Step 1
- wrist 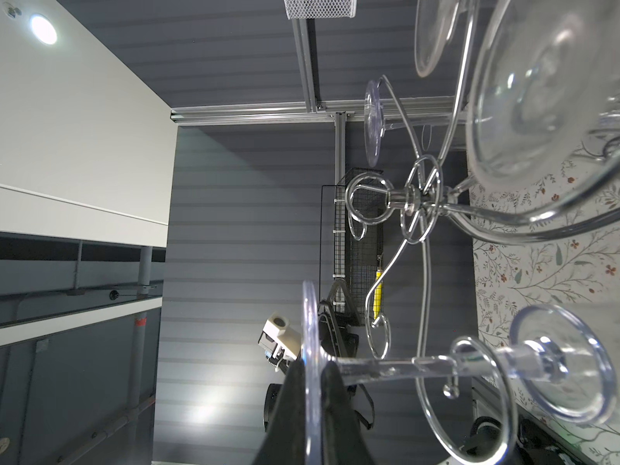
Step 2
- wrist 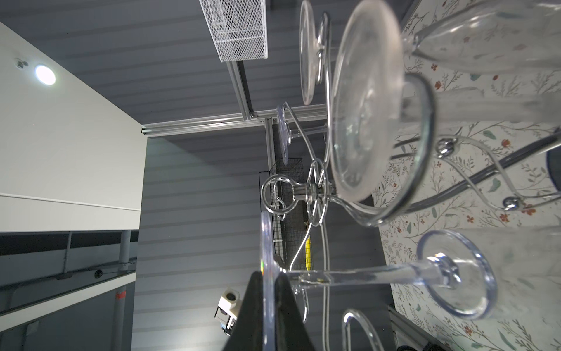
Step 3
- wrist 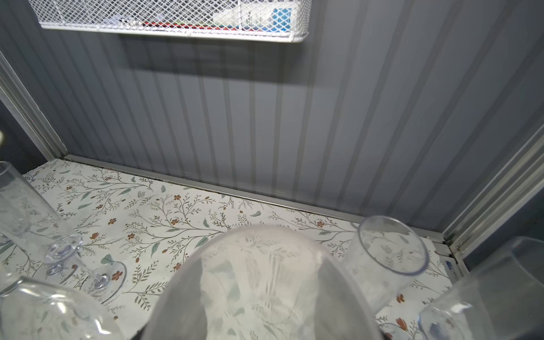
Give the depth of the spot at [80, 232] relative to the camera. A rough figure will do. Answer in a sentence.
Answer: As far as I can tell, the spot at [80, 232] is 42 centimetres from the camera.
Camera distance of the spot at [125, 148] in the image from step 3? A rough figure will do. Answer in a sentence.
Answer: Relative to the camera, the spot at [125, 148] in the image from step 3 sits at a depth of 59 centimetres.
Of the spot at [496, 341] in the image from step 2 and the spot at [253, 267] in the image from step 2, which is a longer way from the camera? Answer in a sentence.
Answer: When the spot at [496, 341] in the image from step 2 and the spot at [253, 267] in the image from step 2 are compared by camera distance, the farther is the spot at [253, 267] in the image from step 2.
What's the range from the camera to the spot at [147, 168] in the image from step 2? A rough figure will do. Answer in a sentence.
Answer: The spot at [147, 168] in the image from step 2 is at a depth of 87 centimetres.
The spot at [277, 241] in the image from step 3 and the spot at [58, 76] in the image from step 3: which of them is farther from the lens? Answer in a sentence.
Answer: Measured from the camera, the farther of the spot at [277, 241] in the image from step 3 and the spot at [58, 76] in the image from step 3 is the spot at [58, 76] in the image from step 3.
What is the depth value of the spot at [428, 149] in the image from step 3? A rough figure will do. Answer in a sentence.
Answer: The range from the camera to the spot at [428, 149] in the image from step 3 is 35 centimetres.
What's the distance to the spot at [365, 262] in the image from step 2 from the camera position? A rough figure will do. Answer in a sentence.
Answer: The range from the camera to the spot at [365, 262] in the image from step 2 is 74 centimetres.
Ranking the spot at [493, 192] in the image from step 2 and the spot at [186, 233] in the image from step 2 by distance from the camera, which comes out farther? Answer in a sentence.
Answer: Of the spot at [493, 192] in the image from step 2 and the spot at [186, 233] in the image from step 2, the one farther from the camera is the spot at [186, 233] in the image from step 2.
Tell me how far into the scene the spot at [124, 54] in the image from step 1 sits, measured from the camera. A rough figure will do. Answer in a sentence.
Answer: The spot at [124, 54] in the image from step 1 sits 65 centimetres from the camera.
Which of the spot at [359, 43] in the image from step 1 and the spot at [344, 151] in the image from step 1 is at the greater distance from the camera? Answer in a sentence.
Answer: Of the spot at [359, 43] in the image from step 1 and the spot at [344, 151] in the image from step 1, the one farther from the camera is the spot at [344, 151] in the image from step 1.
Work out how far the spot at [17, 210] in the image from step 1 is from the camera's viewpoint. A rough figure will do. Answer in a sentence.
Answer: The distance between the lens and the spot at [17, 210] in the image from step 1 is 143 centimetres.
